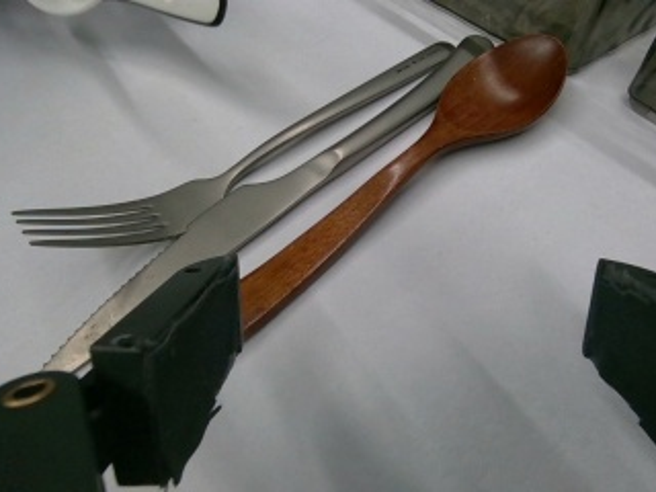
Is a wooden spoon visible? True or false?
True.
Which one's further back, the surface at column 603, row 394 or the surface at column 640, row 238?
The surface at column 640, row 238.
